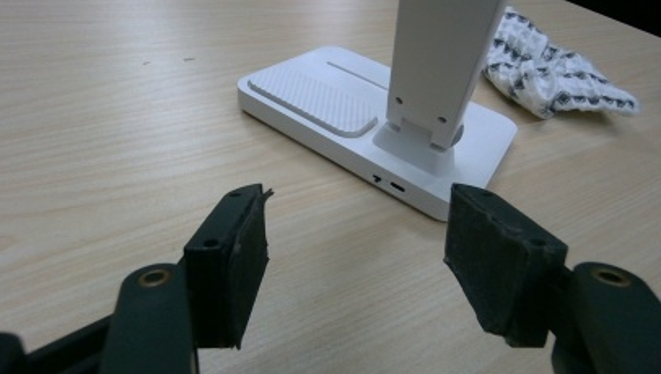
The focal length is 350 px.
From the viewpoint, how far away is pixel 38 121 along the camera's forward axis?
0.21 m

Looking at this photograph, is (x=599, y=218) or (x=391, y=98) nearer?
(x=391, y=98)

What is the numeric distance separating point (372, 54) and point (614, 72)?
0.907 ft

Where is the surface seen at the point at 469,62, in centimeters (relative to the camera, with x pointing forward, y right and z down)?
(15.3, 6.0, -5.4)

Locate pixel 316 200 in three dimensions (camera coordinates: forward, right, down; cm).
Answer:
(19.6, -0.8, 0.8)

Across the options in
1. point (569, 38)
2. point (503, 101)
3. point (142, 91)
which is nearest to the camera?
point (142, 91)

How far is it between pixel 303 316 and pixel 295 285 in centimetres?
1.5

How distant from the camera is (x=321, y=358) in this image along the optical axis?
0.14 metres

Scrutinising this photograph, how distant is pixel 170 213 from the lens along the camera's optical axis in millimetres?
177

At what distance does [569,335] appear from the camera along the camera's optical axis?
0.211 feet

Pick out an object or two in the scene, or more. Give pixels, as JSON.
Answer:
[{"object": "cloth", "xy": [554, 69]}]

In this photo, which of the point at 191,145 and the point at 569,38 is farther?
the point at 569,38

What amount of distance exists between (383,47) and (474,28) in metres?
0.23

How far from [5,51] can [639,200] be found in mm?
466

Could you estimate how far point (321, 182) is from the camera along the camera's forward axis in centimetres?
20.7

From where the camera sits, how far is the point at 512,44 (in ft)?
1.05

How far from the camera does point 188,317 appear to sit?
56 millimetres

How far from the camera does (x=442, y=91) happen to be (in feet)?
0.56
